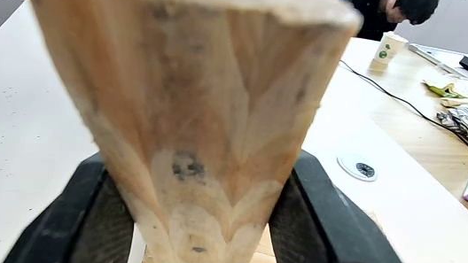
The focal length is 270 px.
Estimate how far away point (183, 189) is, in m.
0.061
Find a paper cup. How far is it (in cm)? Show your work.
Position in the image: (391, 44)
Edges: (384, 63), (396, 35)
Size in pixels = √((396 − 384)² + (63 − 35)²) = 30 px
True size ≈ 8.1 cm
Distance from the camera = focal length × true size / size in pixels = 270 × 8.1 / 30 = 72.9 cm
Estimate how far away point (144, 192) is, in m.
0.065
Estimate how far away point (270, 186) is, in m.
0.063
